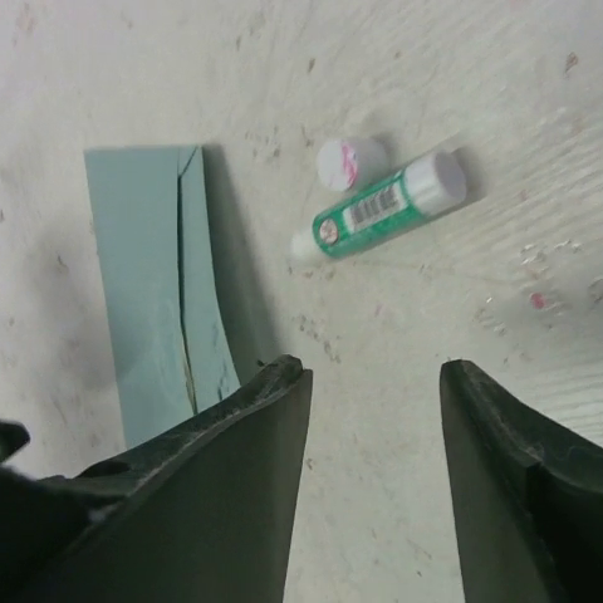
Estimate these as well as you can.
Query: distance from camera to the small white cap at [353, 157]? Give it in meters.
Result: 0.195 m
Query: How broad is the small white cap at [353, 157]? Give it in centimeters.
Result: 1.8 cm
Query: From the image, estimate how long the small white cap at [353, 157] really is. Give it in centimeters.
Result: 2.6 cm
